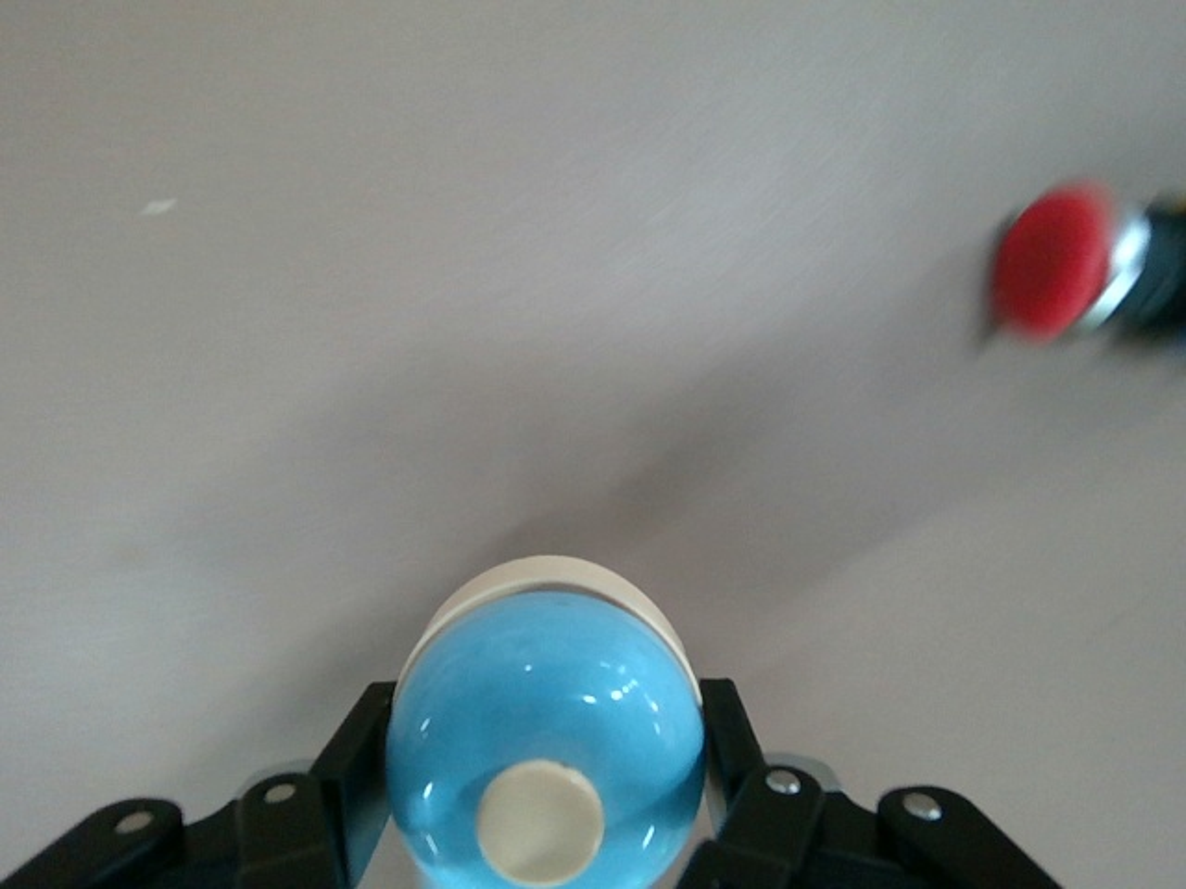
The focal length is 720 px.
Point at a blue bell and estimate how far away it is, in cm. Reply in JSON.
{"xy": [547, 760], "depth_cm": 11.5}
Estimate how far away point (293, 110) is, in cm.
20.4
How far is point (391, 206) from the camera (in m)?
0.208
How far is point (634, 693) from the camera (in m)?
0.122
